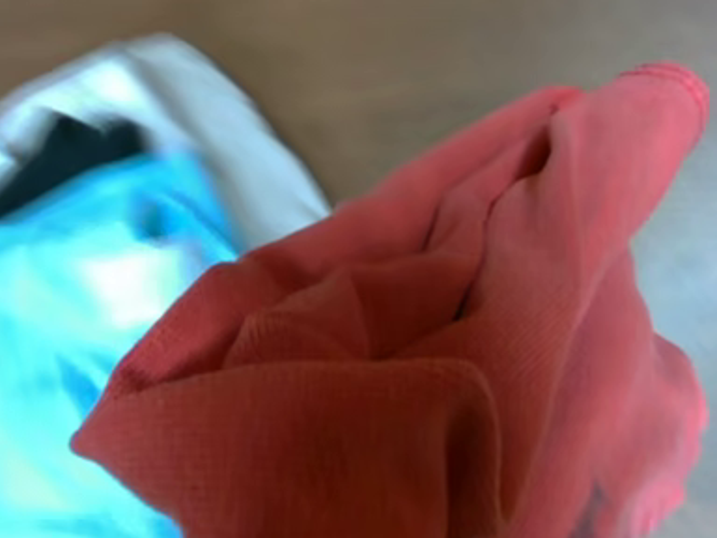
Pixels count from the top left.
farther one between the surface at 320,84 and the surface at 159,109 = The surface at 320,84.
farther one between the surface at 559,51 and the surface at 154,133 = The surface at 559,51.
farther one between the surface at 208,81 and the surface at 15,456 = The surface at 208,81.
measured depth of the surface at 512,96 = 327 mm.
